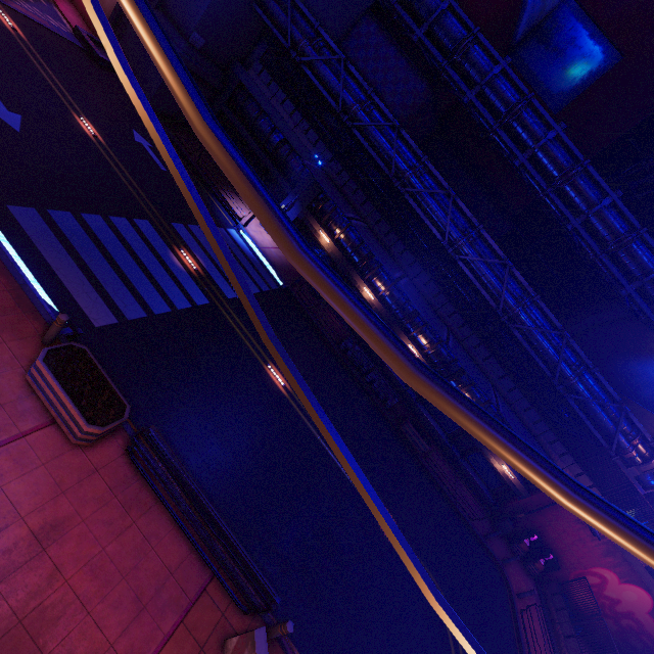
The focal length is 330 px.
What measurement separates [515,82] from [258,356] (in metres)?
21.5

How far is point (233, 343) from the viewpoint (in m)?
13.6

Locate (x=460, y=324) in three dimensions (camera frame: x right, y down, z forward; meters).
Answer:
(8.62, -0.17, 21.12)

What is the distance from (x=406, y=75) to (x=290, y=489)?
25927 millimetres

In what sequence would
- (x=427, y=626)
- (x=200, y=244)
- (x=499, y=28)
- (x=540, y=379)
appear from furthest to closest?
(x=499, y=28), (x=540, y=379), (x=200, y=244), (x=427, y=626)

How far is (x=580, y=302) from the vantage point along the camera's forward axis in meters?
30.0

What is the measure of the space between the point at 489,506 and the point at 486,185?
26117 mm

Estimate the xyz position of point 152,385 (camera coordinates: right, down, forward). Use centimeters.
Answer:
(-519, 175, 973)

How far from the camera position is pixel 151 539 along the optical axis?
7.27m

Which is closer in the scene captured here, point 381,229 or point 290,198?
point 381,229

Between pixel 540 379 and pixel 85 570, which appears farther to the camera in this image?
pixel 540 379

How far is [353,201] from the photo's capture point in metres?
21.7

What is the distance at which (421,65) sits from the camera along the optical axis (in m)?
22.3

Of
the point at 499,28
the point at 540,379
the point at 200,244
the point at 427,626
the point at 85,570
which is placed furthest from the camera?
the point at 499,28

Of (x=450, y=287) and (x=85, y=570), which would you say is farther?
(x=450, y=287)

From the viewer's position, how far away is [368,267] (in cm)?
2252

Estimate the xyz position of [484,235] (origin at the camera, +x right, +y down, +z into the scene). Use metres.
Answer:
(8.87, -5.14, 18.38)

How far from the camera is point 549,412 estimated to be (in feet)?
71.9

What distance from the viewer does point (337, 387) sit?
18.0m

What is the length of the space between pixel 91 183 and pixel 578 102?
112ft

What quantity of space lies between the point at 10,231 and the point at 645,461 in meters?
29.9

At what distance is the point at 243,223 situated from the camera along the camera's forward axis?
21203 mm

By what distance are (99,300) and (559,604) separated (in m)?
30.2
